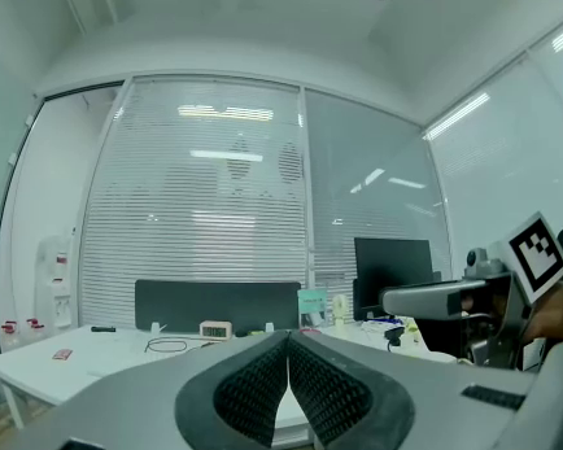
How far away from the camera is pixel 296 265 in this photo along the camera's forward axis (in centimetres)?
102.1

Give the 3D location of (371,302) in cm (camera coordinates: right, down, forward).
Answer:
(44.4, 37.8, 86.4)

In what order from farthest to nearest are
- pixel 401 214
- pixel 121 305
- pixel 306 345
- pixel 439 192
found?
pixel 439 192, pixel 401 214, pixel 121 305, pixel 306 345

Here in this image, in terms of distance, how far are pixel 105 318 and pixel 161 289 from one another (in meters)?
0.386

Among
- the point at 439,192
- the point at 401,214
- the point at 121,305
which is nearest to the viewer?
the point at 121,305

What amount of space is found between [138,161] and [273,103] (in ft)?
3.110

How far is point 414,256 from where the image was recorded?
1014 mm

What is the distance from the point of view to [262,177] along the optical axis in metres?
1.111

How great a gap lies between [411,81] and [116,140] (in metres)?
2.721

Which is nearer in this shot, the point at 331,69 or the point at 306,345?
the point at 306,345

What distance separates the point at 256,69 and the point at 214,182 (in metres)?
0.976

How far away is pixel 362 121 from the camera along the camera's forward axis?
1370mm

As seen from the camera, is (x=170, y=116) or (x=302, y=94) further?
(x=302, y=94)

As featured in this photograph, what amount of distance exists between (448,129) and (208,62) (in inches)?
80.52

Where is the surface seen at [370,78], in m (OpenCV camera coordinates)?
(0.830, -1.403, 1.541)

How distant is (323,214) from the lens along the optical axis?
1.107 m

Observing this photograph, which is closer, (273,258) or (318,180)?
(273,258)

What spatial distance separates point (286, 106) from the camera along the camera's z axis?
4.189ft

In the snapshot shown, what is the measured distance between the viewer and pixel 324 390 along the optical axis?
0.218 feet

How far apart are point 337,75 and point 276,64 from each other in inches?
20.65

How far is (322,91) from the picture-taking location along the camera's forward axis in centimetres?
133.3

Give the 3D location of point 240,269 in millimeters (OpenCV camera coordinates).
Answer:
(-207, 222, 958)

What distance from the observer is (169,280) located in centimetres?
80.5
